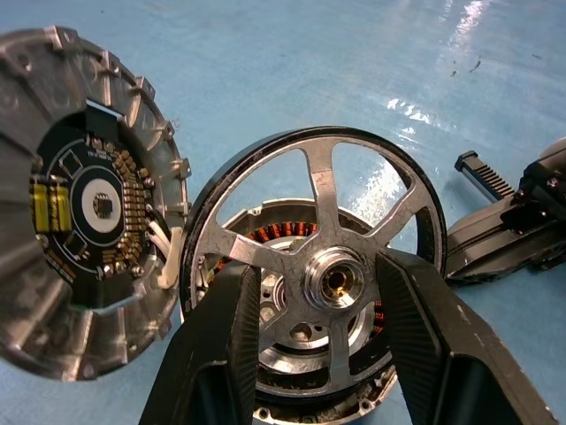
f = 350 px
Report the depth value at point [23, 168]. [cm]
7.8 cm.
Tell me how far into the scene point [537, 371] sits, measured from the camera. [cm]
16.7 cm.
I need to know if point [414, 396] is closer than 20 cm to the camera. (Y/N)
Y.
